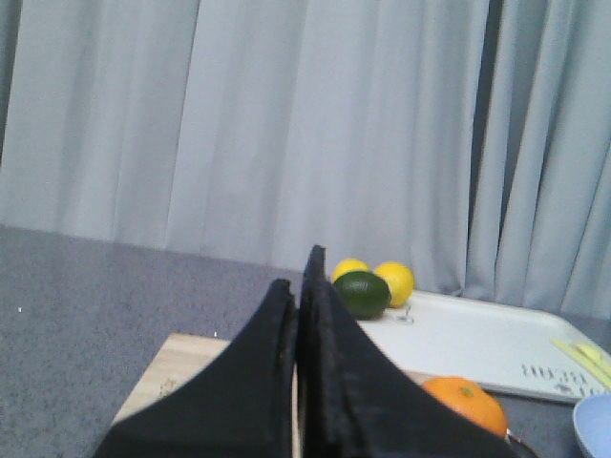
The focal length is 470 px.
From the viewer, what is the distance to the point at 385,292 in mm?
640

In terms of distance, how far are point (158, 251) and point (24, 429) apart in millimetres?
462

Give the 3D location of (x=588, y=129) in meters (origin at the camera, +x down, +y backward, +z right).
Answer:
(-0.128, -0.772, 0.461)

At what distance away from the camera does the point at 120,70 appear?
2.526 ft

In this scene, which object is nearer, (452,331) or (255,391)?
(255,391)

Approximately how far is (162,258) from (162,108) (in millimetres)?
248

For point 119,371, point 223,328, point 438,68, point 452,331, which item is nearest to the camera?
point 119,371

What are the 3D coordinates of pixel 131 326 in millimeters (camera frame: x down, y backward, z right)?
(136, -538, -200)

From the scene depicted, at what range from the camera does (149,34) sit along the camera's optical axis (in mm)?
757

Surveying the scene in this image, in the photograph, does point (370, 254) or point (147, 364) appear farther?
point (370, 254)

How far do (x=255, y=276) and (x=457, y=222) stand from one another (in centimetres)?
35.2

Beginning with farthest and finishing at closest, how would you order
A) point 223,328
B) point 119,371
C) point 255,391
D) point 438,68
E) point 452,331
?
point 438,68 > point 452,331 > point 223,328 > point 119,371 > point 255,391

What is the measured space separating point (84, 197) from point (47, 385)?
1.502 feet

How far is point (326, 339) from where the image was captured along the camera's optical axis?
8.9 cm

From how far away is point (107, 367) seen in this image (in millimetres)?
452

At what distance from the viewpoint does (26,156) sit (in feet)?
2.60

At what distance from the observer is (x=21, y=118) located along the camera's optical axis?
2.560ft

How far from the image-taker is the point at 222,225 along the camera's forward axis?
31.94 inches

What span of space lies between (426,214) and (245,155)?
32.6 centimetres

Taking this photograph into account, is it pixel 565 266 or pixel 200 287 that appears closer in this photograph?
pixel 200 287

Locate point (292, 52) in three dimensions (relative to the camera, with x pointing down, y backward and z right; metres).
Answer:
(-0.254, -0.770, -0.022)

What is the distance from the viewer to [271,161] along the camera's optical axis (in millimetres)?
793

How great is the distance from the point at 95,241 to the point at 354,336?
804 mm
